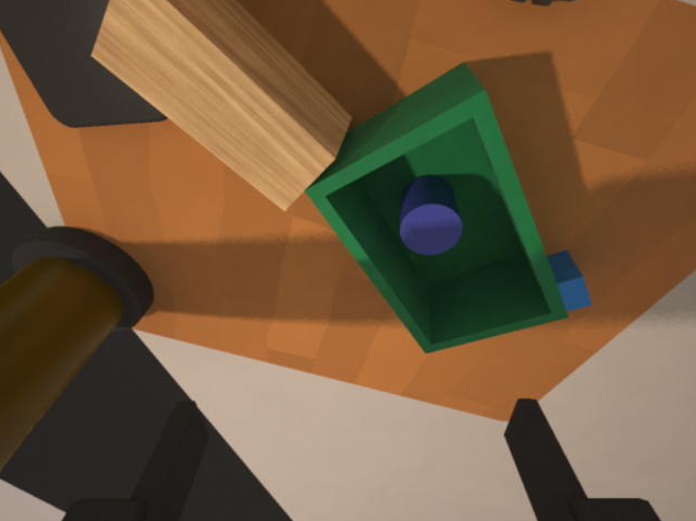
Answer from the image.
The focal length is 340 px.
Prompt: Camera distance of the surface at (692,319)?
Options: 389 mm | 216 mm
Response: 216 mm

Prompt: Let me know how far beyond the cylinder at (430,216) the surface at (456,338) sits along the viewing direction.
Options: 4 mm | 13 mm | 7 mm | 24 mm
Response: 24 mm

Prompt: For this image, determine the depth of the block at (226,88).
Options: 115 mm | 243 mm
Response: 115 mm

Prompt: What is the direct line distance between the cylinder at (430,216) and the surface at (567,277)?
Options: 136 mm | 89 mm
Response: 89 mm

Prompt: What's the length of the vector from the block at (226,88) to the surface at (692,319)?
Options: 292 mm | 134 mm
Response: 292 mm

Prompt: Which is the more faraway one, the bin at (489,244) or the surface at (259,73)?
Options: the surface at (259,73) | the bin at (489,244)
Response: the bin at (489,244)

